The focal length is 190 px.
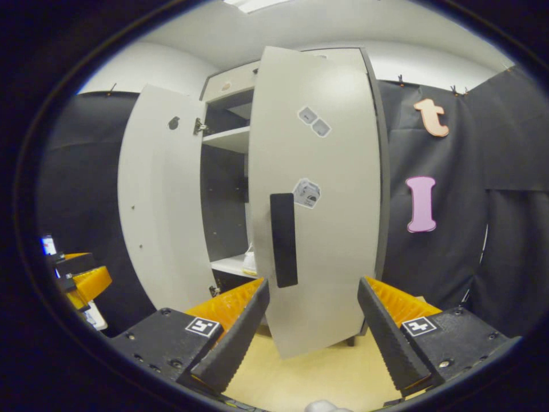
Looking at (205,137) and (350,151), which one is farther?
(205,137)

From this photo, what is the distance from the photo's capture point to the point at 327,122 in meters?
0.30

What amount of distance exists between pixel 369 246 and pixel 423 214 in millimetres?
648

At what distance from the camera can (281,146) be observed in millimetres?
298

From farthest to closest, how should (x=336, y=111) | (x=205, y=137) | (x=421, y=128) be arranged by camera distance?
(x=421, y=128) > (x=205, y=137) > (x=336, y=111)

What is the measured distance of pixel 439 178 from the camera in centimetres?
62.3

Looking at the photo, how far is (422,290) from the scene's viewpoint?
2.182ft

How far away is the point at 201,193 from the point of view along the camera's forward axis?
52.8 cm

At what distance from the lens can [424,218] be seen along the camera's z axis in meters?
0.67

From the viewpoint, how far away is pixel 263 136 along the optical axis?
292 millimetres

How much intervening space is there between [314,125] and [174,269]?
50.8 centimetres

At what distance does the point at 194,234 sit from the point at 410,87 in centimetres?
137.4

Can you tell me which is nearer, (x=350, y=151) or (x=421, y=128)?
(x=350, y=151)

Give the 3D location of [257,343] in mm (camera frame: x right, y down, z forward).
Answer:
(-95, 550, 477)

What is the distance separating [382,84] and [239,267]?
127.8 centimetres

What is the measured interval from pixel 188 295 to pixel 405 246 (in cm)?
96.4

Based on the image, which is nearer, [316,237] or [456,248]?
[316,237]

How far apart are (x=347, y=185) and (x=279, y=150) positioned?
13.9 centimetres

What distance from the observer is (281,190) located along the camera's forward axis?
11.87 inches

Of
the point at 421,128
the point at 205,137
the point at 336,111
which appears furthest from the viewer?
the point at 421,128

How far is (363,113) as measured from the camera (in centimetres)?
29.1

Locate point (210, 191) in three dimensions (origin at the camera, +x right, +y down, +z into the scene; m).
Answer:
(-0.211, -0.054, 0.571)

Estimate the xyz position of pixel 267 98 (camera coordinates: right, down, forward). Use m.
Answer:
(-0.023, -0.228, 0.287)
